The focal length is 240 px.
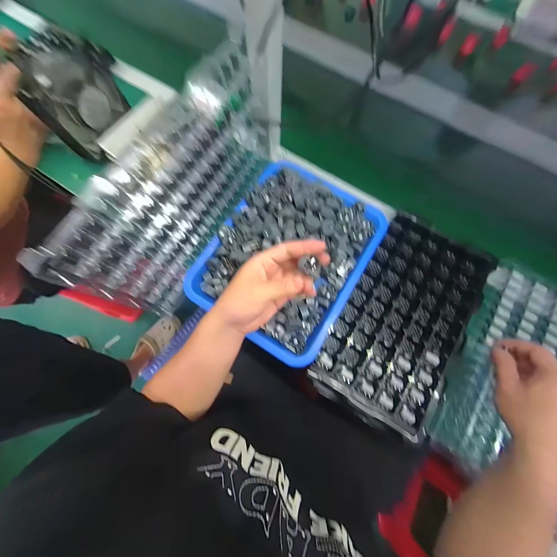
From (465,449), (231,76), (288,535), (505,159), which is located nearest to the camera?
(288,535)

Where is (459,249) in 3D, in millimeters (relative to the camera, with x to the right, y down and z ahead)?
(337, -54, 445)

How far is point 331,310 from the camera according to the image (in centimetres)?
41.3

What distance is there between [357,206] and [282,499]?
456 mm

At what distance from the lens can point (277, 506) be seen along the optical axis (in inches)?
10.18

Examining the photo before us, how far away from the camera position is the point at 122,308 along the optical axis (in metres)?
1.162

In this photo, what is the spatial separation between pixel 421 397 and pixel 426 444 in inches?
2.50

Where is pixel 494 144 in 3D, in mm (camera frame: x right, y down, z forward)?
(1118, -694, 1237)

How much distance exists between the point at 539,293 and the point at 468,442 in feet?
0.977

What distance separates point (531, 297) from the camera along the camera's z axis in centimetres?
43.5

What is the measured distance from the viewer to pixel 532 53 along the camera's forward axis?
66.8cm

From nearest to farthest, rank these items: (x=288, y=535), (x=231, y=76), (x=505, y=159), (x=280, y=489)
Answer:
(x=288, y=535)
(x=280, y=489)
(x=231, y=76)
(x=505, y=159)

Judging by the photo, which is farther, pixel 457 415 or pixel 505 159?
pixel 505 159

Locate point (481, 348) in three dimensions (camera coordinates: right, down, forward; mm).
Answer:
(345, 120, 407)

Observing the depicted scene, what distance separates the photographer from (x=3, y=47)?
1.808 ft

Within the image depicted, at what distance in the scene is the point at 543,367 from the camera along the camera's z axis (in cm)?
30.9

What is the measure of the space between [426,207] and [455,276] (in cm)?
135.5

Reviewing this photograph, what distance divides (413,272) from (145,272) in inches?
18.18

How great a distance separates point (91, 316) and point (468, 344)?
140.7 centimetres

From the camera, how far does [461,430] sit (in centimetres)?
37.8

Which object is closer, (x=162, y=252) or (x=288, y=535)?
(x=288, y=535)

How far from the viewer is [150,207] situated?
0.300 metres

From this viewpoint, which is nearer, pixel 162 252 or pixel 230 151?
pixel 162 252
